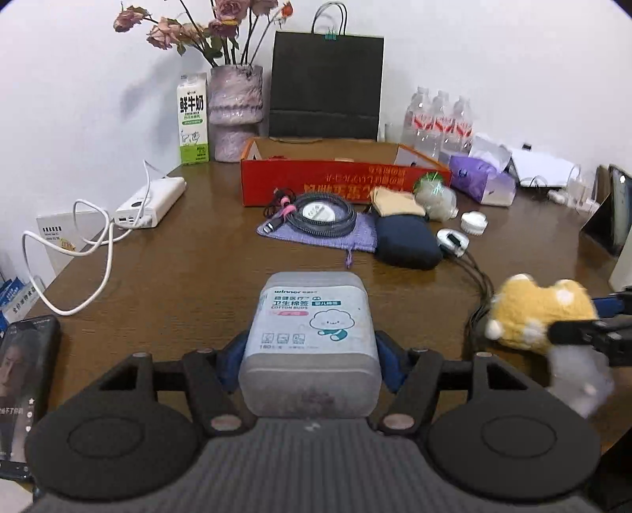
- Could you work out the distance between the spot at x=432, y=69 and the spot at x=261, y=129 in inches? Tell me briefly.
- 19.3 in or so.
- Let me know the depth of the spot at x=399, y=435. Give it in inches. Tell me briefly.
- 2.2 in or so.
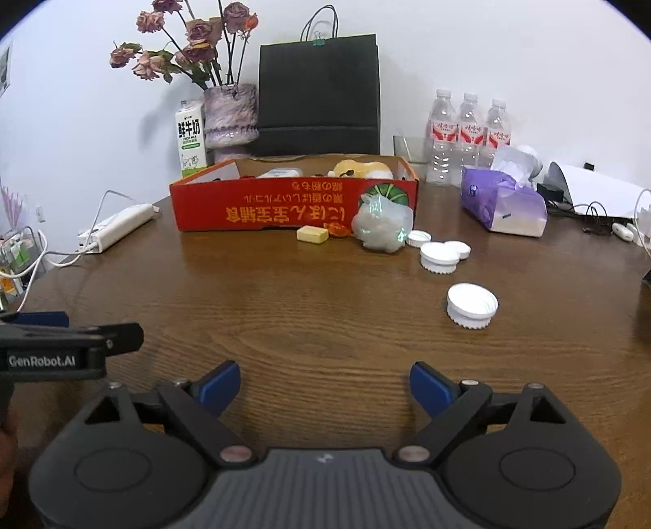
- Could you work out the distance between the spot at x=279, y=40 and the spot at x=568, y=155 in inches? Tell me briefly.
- 29.3 in or so.
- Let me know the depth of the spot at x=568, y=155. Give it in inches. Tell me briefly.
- 20.1 in or so.
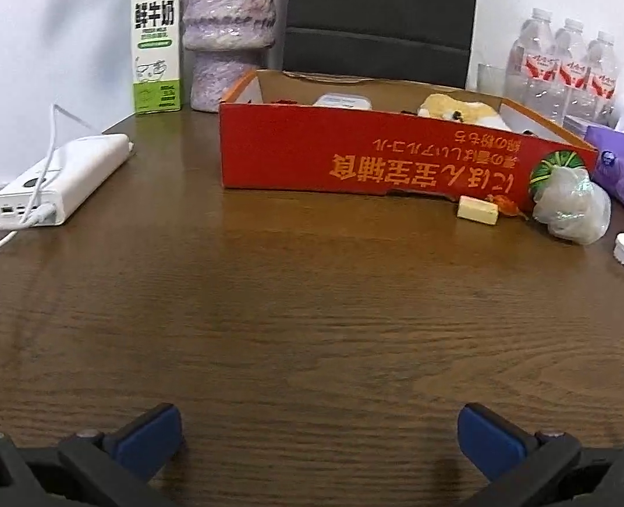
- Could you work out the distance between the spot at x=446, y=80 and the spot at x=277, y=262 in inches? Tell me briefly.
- 16.8 in or so.
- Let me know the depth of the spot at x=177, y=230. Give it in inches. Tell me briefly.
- 11.0 in or so.
